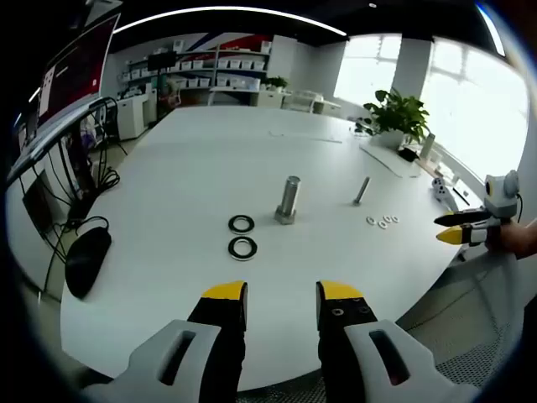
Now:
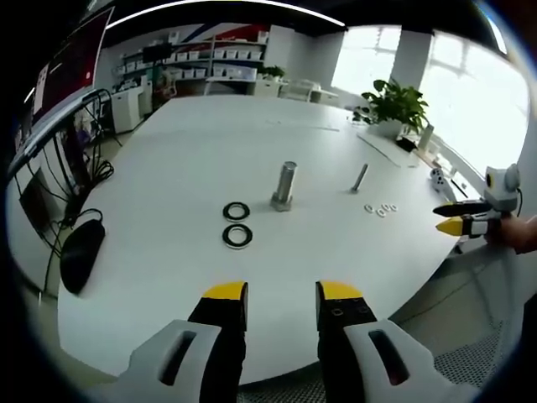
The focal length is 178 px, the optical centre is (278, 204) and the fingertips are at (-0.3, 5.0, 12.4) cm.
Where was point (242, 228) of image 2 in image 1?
[247, 240]
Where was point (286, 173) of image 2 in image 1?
[290, 187]
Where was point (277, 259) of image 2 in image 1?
[281, 270]
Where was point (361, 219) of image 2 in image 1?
[363, 231]
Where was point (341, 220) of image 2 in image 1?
[344, 232]
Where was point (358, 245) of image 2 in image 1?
[360, 256]
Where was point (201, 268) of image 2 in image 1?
[207, 278]
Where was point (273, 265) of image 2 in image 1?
[277, 276]
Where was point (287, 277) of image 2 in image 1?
[290, 287]
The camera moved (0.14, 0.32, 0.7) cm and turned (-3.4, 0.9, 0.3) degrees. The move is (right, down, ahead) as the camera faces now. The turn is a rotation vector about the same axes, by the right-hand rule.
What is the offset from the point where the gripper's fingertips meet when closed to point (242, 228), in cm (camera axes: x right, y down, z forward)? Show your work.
Match in image 1: (247, 240)
Lens distortion: small
With the camera's turn undone = (247, 240) rotated by (3.4, -0.9, -0.3) degrees = (245, 229)
Shift in x = 245 − 242 = 3 px, too small to triangulate
Depth by eye ≈ 21.6 cm
Right of the camera ≈ -4.5 cm
Down from the camera ≈ 3.0 cm
From the fingertips = (right, down, depth) − fingertips = (-4.5, 3.0, 21.6) − (-0.3, 5.0, 12.4) = (-4.2, -2.0, 9.2) cm
Between the fingers? no
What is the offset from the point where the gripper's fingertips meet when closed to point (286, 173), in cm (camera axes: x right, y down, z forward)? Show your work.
Match in image 1: (290, 187)
Lens distortion: small
With the camera's turn undone = (290, 187) rotated by (3.4, -0.9, -0.3) degrees = (287, 176)
Shift in y = 176 − 173 = 3 px, too small to triangulate
Depth by eye ≈ 21.6 cm
Right of the camera = (x − centre x) × depth ÷ focal length = (286 − 278) × 21.6 ÷ 178 = 1.0 cm
Down from the camera = (y − centre y) × depth ÷ focal length = (173 − 204) × 21.6 ÷ 178 = -3.8 cm
From the fingertips = (right, down, depth) − fingertips = (1.0, -3.8, 21.6) − (-0.3, 5.0, 12.4) = (1.3, -8.8, 9.2) cm
Between the fingers? no
